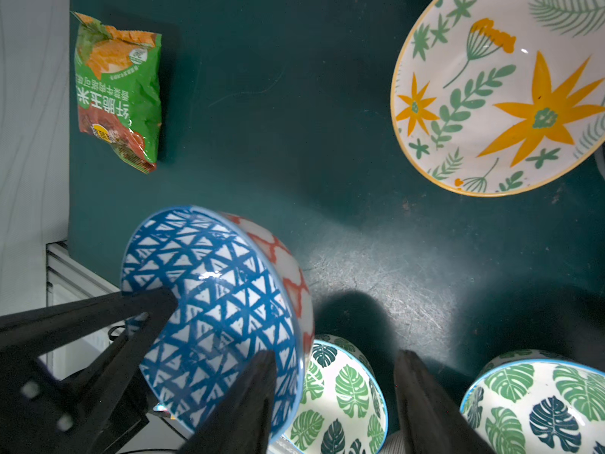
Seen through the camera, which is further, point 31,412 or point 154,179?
point 154,179

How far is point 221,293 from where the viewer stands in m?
0.17

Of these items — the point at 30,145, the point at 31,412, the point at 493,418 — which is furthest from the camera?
the point at 30,145

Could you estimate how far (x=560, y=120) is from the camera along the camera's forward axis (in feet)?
0.48

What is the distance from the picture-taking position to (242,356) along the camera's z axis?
171 mm

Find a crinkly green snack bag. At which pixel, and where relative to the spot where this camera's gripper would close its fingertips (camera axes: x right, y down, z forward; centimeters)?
[119,90], offset (-21.4, -19.3, 20.8)

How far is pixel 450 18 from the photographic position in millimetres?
156

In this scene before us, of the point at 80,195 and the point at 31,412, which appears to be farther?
the point at 80,195

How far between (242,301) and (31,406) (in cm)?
9.2

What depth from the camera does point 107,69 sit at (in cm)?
30.3

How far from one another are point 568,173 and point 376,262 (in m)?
0.17

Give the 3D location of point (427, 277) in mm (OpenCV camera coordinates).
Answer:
(120, 45, 234)

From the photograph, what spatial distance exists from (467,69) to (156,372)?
29.7 cm

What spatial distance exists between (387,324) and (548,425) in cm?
15.1

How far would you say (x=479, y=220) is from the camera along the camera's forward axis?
0.21m

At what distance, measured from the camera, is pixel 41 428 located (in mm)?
109

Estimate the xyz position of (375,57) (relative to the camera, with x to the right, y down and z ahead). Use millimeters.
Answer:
(68, -145, 227)

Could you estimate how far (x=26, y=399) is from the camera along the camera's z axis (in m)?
0.11
